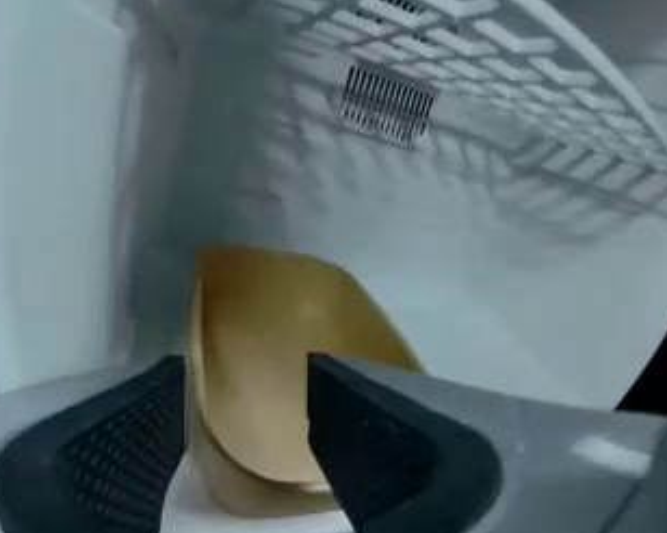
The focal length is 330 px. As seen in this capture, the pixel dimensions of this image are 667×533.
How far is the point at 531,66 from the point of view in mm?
125

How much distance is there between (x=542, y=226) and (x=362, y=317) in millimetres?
225

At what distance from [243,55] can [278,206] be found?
12.7 cm

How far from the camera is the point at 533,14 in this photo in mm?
80

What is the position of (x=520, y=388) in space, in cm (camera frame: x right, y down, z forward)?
(16.5, 11.0, 28.1)

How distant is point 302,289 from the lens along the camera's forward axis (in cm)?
24.1

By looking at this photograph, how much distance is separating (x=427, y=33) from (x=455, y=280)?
0.31 meters

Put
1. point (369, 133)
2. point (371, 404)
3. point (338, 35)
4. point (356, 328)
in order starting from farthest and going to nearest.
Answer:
point (369, 133), point (356, 328), point (338, 35), point (371, 404)

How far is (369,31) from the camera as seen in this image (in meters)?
0.14

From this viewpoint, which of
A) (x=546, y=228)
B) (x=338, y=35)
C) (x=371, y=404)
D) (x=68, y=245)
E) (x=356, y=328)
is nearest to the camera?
(x=68, y=245)

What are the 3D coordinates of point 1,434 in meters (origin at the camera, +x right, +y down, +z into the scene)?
(-0.066, 0.041, 0.046)

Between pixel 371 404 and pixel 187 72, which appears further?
pixel 187 72

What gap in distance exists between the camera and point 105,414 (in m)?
0.07

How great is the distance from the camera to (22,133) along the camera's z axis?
0.109ft

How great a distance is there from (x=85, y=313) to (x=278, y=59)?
0.720ft

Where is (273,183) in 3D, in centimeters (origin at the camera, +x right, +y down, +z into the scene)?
(-4.8, -6.8, 25.9)

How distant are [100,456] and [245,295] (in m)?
0.16

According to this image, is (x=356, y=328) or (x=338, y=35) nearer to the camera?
(x=338, y=35)

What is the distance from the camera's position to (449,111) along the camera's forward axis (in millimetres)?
289

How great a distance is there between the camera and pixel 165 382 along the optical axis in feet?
0.31

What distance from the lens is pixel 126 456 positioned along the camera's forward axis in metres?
0.08

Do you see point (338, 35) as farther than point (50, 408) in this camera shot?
Yes

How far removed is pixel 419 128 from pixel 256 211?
6.60 inches
